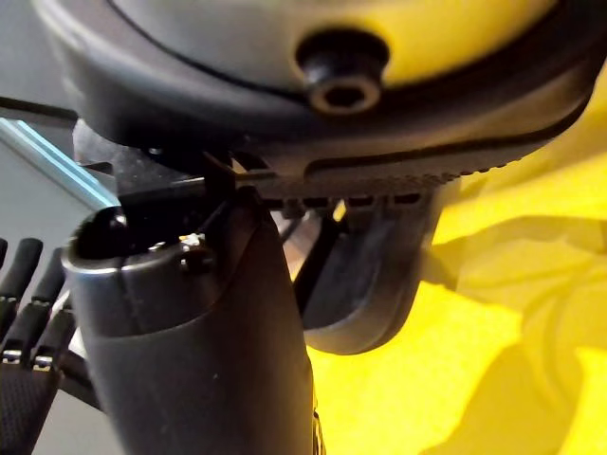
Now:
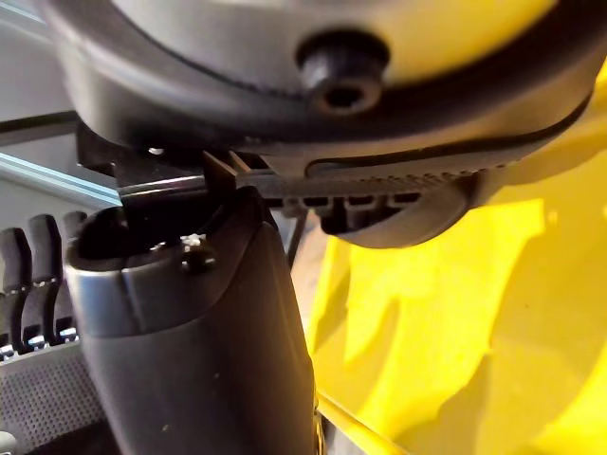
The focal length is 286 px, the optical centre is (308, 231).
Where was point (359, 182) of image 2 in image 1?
on the gripper
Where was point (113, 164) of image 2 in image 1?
on the gripper
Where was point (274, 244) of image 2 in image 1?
on the gripper
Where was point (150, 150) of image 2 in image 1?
on the gripper
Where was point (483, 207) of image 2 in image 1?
[358, 356]
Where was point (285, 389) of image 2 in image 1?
on the gripper
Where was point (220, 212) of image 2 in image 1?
on the gripper
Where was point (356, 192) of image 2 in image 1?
on the gripper
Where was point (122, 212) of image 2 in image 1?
on the gripper
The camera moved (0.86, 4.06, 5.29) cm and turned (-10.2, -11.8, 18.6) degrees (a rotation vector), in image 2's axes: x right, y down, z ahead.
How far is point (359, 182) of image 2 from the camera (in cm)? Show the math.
Same point in image 1: it moves with the camera, so can't triangulate
Estimated depth ≈ 8.8 cm
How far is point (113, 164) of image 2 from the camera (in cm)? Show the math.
Same point in image 1: it moves with the camera, so can't triangulate
Estimated depth ≈ 6.8 cm
